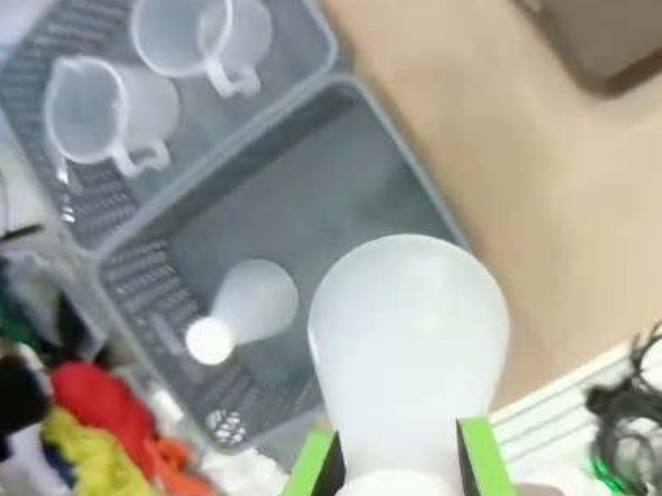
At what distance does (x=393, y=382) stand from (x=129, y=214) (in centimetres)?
50.6

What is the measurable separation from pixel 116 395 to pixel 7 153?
0.917m

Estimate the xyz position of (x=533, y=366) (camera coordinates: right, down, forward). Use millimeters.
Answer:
(208, 119, 567)

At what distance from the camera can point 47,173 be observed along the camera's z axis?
0.528 metres

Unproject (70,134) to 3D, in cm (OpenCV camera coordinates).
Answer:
(-25.2, -11.3, 52.4)

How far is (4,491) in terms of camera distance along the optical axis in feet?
6.897

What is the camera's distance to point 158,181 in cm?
61.1

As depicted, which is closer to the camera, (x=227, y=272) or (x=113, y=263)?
(x=113, y=263)

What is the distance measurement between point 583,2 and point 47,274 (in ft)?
5.214

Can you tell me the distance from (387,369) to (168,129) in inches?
18.86

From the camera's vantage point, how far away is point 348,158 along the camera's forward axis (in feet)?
1.840

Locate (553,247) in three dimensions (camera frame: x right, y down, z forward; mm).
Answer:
(214, -3, 537)

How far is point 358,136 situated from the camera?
55.3 centimetres

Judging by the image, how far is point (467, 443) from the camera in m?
0.127

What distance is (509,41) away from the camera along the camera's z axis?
1.659 feet

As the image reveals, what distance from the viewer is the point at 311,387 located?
0.554 metres

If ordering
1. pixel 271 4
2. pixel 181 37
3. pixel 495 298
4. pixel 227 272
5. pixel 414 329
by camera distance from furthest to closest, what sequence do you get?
1. pixel 227 272
2. pixel 271 4
3. pixel 181 37
4. pixel 495 298
5. pixel 414 329

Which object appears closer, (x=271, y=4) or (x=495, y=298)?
(x=495, y=298)

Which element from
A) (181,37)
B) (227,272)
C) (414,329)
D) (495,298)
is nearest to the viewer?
(414,329)

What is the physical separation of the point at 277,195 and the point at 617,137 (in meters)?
0.337

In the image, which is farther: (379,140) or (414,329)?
(379,140)

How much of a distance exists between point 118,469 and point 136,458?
0.069 meters

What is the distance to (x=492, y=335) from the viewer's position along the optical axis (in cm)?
20.3
